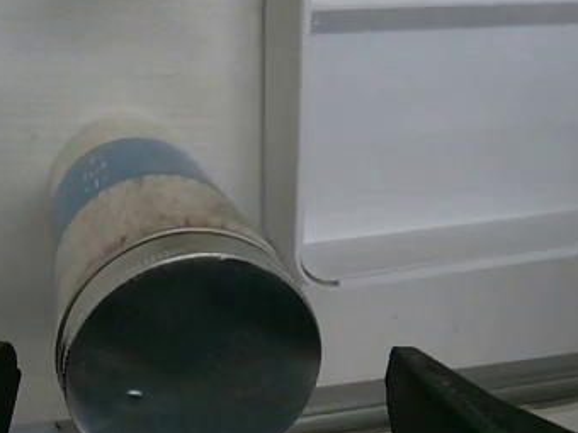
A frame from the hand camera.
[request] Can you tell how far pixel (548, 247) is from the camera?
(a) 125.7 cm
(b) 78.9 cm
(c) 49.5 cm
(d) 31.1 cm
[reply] d
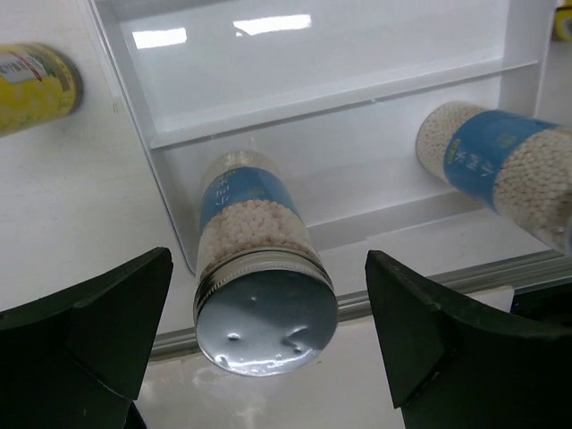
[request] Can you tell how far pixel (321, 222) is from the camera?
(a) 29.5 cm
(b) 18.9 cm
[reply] a
